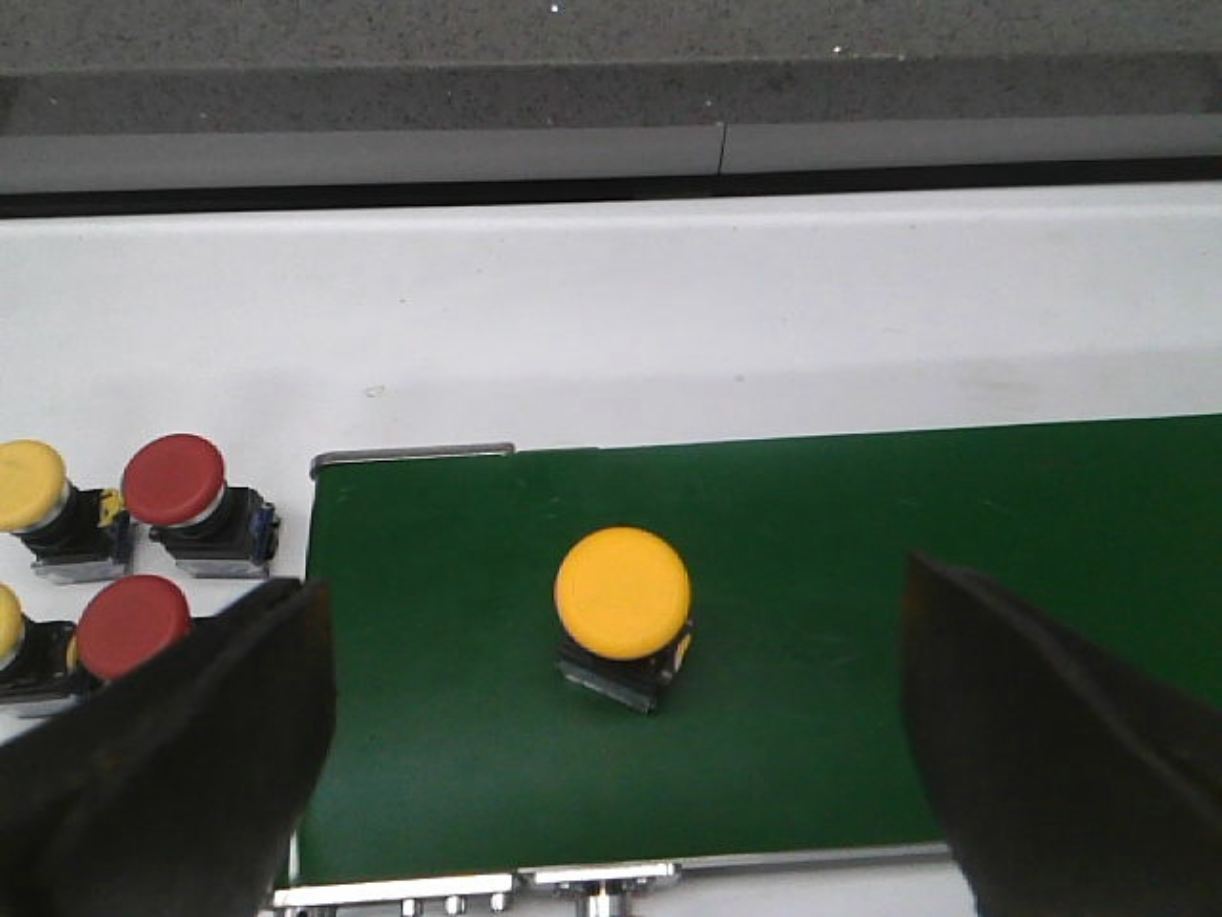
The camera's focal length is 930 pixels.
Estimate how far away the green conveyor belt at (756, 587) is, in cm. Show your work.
Real span ≈ 14.4 cm
Edges: (747, 441), (775, 851)
Span in the image = √((775 − 747)² + (851 − 441)²) = 411 px
Distance from the camera = focal length × real span / span in the image = 930 × 14.4 / 411 = 32.6 cm
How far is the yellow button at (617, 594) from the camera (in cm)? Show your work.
Real span ≈ 4.1 cm
Edges: (556, 594), (690, 594)
Span in the image = 690 − 556 = 134 px
Distance from the camera = focal length × real span / span in the image = 930 × 4.1 / 134 = 28.5 cm
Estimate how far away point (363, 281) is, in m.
0.490
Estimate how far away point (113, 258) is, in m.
0.498
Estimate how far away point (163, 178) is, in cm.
50.2
